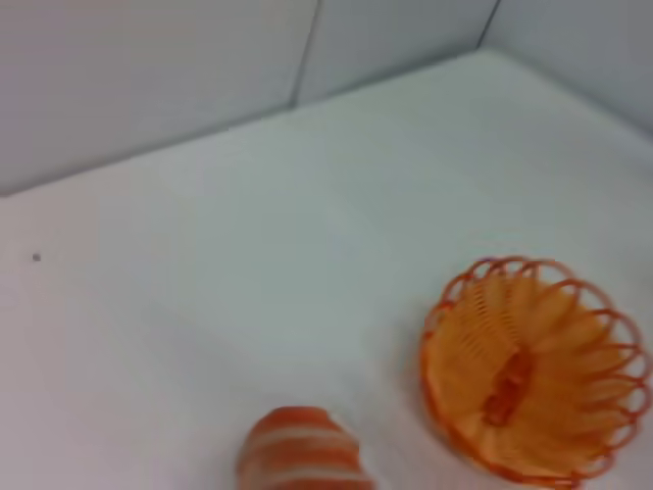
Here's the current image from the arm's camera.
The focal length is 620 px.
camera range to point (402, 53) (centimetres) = 68
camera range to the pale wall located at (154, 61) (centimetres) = 42
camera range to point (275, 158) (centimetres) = 50
